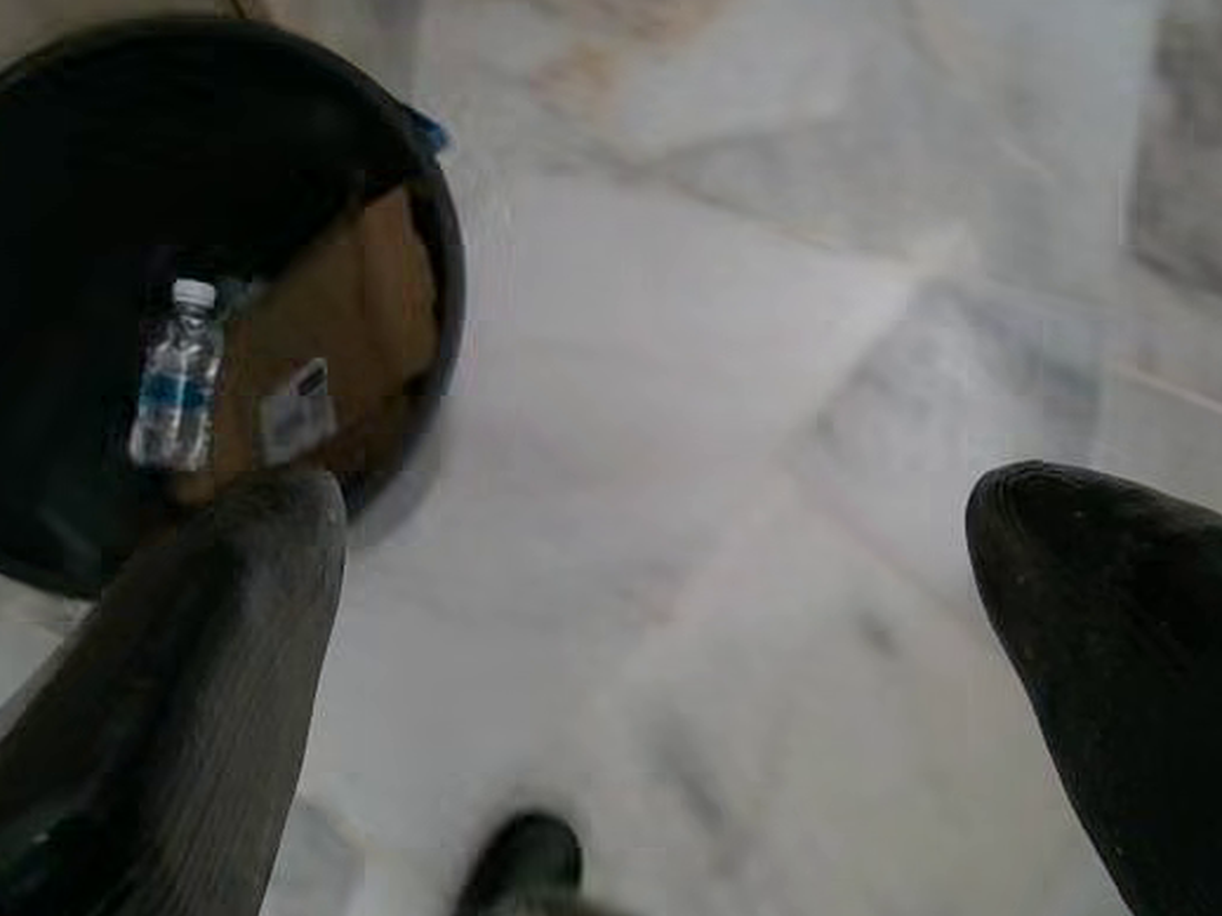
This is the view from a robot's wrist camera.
closest to cam between the small bottle and the brown cardboard box at (356, 302)? -> the brown cardboard box
Width of the small bottle greater than 4 in? Yes or no? -> no
Let me know the length of the small bottle. Report lengths in inches. -> 5.2 in
